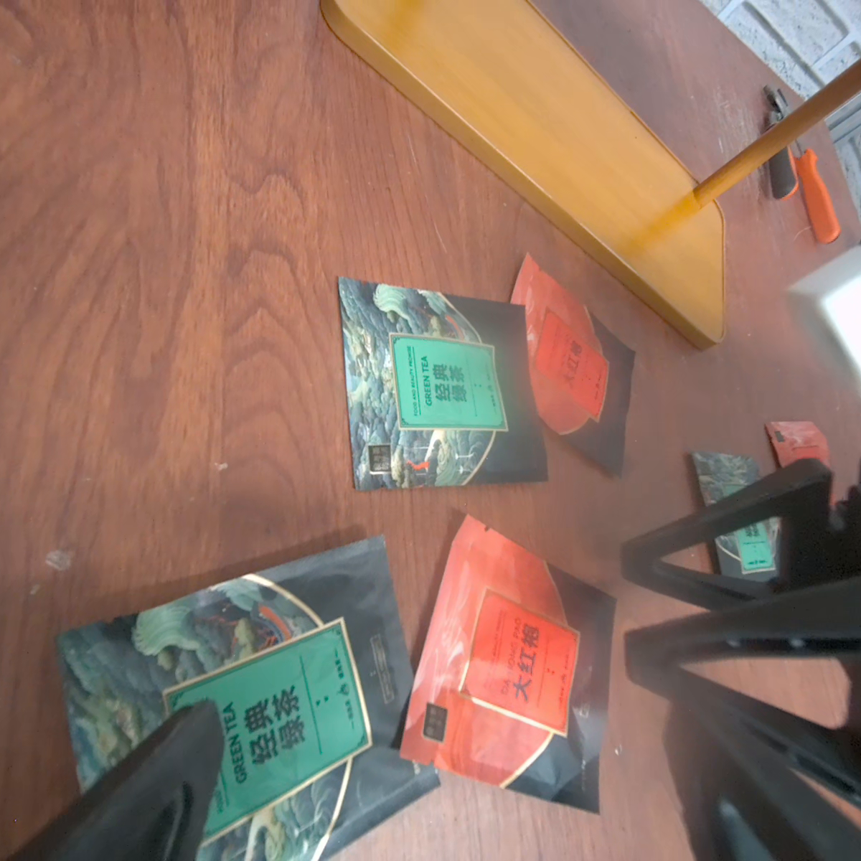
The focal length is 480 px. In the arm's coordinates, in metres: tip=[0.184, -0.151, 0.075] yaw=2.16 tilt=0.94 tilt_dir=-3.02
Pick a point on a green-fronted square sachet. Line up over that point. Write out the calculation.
Green-fronted square sachet: at (288, 697)
Going straight down, the gripper lands at: (333, 681)
Error right in the picture ≈ -0.013 m
Error up in the picture ≈ -0.003 m
Picture right, in the arm's axes = (cos(yaw), sin(yaw)) = (cos(2.16), sin(2.16)) = (-0.556, 0.831)
Picture up, in the arm's axes = (-sin(yaw), cos(yaw)) = (-0.831, -0.556)
Move = error right × picture right + error up × picture up = -0.013 × (-0.556, 0.831) + (-0.003) × (-0.831, -0.556) = (0.010, -0.009) m
Target = tip + move = (0.184, -0.151) + (0.010, -0.009) = (0.194, -0.160) m
Distance to move = √(0.010² + (-0.009)²) = 0.013 m
Lined up already (within 0.02 m)? 0.013 < 0.02, so yes
